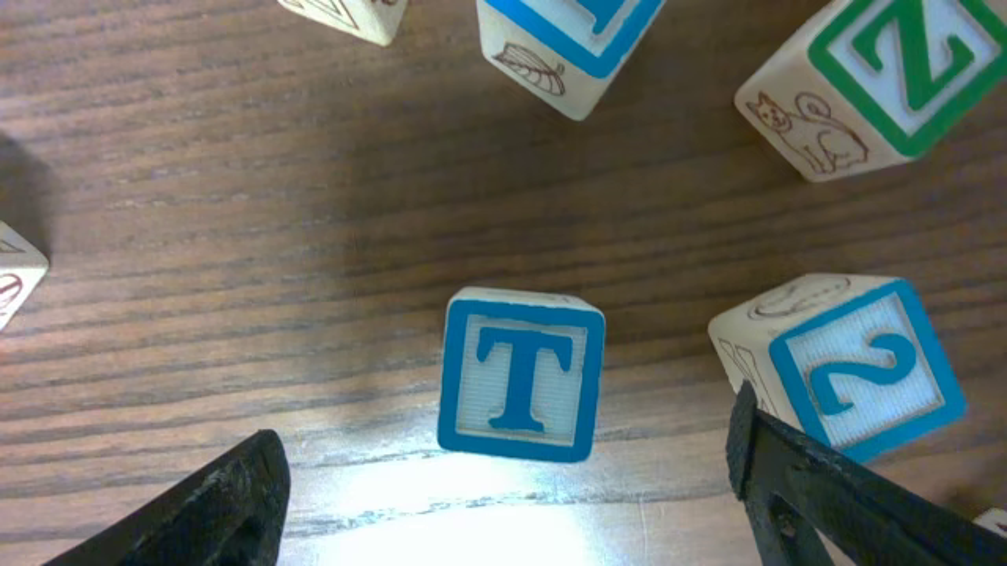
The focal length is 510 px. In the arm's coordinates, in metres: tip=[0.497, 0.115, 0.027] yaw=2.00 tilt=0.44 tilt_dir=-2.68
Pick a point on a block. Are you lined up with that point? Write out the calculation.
Block: at (523, 337)
Where the gripper would land: (497, 464)
Gap right in the picture: about 0.005 m
Gap up in the picture: about 0.024 m
Picture right, in the arm's axes = (cos(yaw), sin(yaw)) = (cos(2.00), sin(2.00)) = (-0.416, 0.909)
Picture up, in the arm's axes = (-sin(yaw), cos(yaw)) = (-0.909, -0.416)
Move = gap right * picture right + gap up * picture up = 0.005 * (-0.416, 0.909) + 0.024 * (-0.909, -0.416) = (-0.024, -0.005) m
Goal = tip + move = (0.497, 0.115) + (-0.024, -0.005) = (0.473, 0.110) m
Length of the move = sqrt((-0.024)^2 + (-0.005)^2) = 0.025 m
Lined up (within 0.02 m)? 0.025 >= 0.02, so no
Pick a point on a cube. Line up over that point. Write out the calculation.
Cube: at (829, 343)
Where the gripper would land: (497, 464)
Gap right in the picture: about 0.064 m
Gap up in the picture: about 0.024 m
Picture right, in the arm's axes = (cos(yaw), sin(yaw)) = (cos(2.00), sin(2.00)) = (-0.416, 0.909)
Picture up, in the arm's axes = (-sin(yaw), cos(yaw)) = (-0.909, -0.416)
Move = gap right * picture right + gap up * picture up = 0.064 * (-0.416, 0.909) + 0.024 * (-0.909, -0.416) = (-0.048, 0.048) m
Goal = tip + move = (0.497, 0.115) + (-0.048, 0.048) = (0.449, 0.163) m
Length of the move = sqrt((-0.048)^2 + 0.048^2) = 0.068 m
Lined up already (within 0.02 m)? 0.068 >= 0.02, so no
